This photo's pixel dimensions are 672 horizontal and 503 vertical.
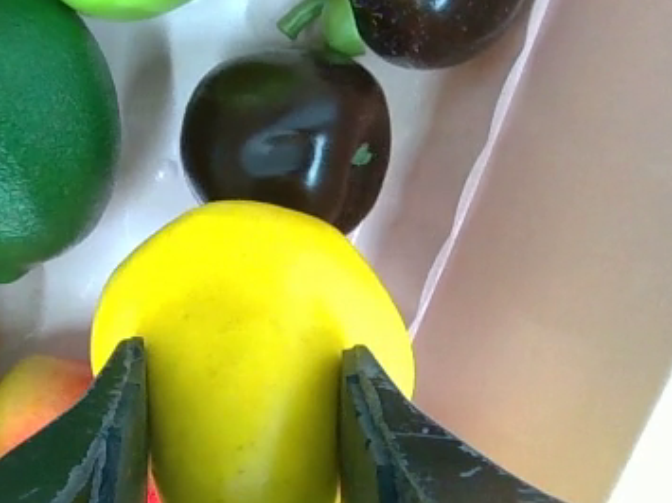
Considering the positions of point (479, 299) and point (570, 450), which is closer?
point (570, 450)

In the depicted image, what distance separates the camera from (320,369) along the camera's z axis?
13.8 centimetres

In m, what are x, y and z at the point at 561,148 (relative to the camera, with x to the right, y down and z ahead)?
(0.061, -0.028, 0.210)

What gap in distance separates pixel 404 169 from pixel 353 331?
0.144 meters

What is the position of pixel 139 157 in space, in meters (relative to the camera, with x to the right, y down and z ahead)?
(-0.069, -0.033, 0.254)

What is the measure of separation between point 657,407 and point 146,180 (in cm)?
17.5

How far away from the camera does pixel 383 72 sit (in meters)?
0.271

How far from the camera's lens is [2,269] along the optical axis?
20.8cm

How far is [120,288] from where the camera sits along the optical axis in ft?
0.503

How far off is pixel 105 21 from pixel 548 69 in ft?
0.466

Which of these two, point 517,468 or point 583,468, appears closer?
point 583,468

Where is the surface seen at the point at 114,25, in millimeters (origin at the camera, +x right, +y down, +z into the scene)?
(-75, -76, 243)

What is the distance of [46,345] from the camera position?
0.261 m

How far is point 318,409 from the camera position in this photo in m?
0.135

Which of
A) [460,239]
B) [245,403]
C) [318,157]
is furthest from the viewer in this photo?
[460,239]

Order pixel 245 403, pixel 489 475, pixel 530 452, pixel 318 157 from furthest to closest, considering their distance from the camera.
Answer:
1. pixel 318 157
2. pixel 530 452
3. pixel 245 403
4. pixel 489 475

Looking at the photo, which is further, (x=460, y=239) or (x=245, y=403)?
(x=460, y=239)

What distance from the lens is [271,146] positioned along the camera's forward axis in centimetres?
20.6

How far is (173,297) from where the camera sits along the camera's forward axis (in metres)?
0.144

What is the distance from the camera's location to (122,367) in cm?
12.6

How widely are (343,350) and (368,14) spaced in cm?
11.3

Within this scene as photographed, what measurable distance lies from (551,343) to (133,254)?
0.339 ft

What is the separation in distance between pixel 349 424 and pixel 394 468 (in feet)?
0.113
